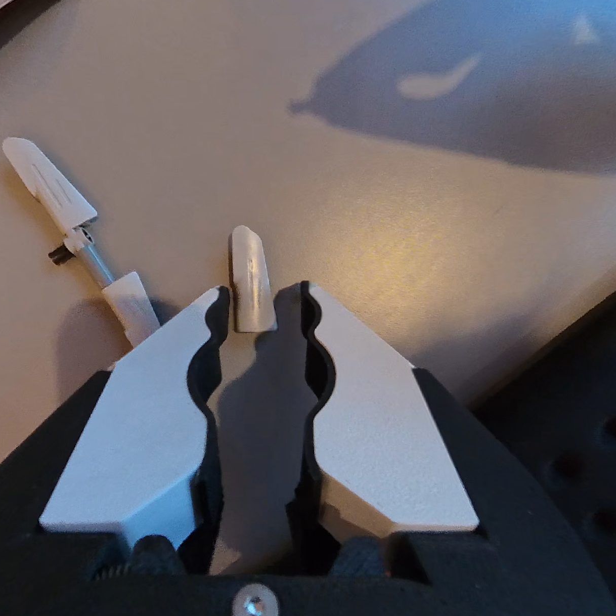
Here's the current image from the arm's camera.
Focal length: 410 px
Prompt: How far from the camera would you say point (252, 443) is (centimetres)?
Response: 15.6 cm

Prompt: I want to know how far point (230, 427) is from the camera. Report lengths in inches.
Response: 6.1 in

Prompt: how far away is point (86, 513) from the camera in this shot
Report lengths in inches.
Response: 2.4 in

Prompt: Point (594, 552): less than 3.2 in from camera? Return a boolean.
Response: False

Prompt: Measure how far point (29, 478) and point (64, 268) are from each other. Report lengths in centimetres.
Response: 10.4 cm

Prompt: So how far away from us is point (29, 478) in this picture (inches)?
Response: 2.5 in

